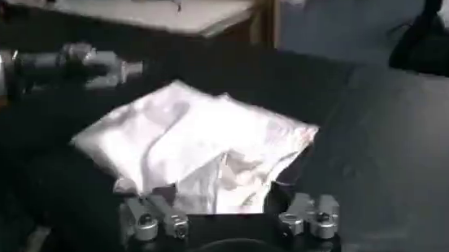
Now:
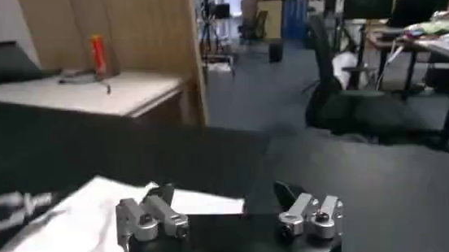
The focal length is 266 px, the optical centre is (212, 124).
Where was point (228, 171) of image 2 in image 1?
[302, 96]
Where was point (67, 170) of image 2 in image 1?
[142, 78]
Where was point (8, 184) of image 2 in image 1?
hidden
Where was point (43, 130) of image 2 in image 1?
[119, 41]
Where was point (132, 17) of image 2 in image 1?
out of view
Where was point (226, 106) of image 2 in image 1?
[295, 41]
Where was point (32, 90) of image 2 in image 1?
[108, 5]
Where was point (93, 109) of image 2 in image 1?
[165, 26]
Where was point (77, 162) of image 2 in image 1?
[151, 72]
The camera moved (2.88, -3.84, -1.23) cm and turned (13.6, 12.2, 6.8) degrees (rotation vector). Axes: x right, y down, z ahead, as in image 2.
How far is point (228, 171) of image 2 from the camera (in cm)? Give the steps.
Same point in image 1: (302, 96)
Lens distortion: small
With the camera's turn undone = (302, 96) rotated by (-13.6, -12.2, -6.8) degrees = (242, 153)
Shift in y = 153 − 171 = -18 px
Pixels from centre = 153 − 124 = 29 px
Depth = (focal length × move down − pixels from centre × move ahead) / shift = (266 × (-3.84) − 29 × (-1.23)) / (-18) = (-1021.44 − (-35.67)) / (-18) = -985.77 / (-18) = 54.8 cm
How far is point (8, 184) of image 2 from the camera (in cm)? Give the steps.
Same point in image 1: hidden, so can't triangulate
Depth ≈ 55.7 cm
